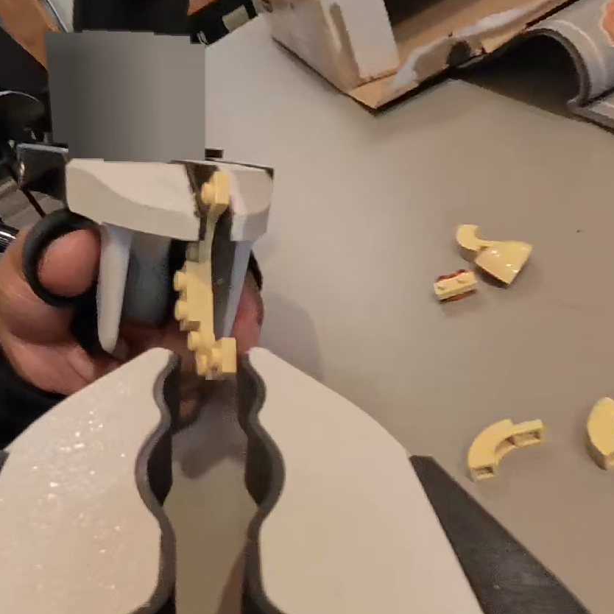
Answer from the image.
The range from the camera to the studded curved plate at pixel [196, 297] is 0.15 meters.
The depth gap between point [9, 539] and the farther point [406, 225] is 0.26 meters.
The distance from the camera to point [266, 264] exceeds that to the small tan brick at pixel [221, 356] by 0.22 meters.
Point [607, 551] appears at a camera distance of 0.17 meters.
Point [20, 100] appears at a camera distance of 0.59 meters.
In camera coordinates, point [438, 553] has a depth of 0.08 meters.
